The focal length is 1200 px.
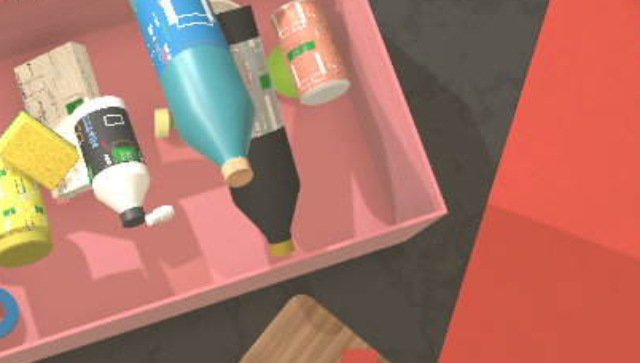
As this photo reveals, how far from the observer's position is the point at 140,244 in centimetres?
155.0

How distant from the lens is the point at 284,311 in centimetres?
133.8

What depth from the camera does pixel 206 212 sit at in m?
1.57

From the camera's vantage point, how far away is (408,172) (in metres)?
1.48

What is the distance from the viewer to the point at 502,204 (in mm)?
2448

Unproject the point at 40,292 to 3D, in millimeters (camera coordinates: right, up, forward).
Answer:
(-357, -143, 1518)

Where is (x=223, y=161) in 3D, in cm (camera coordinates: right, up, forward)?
(-10.0, 2.1, 125.5)

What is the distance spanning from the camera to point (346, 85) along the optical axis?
4.894 ft

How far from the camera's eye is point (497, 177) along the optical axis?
2.46 m

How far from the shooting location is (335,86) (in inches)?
58.34

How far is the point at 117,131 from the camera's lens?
1.42 meters
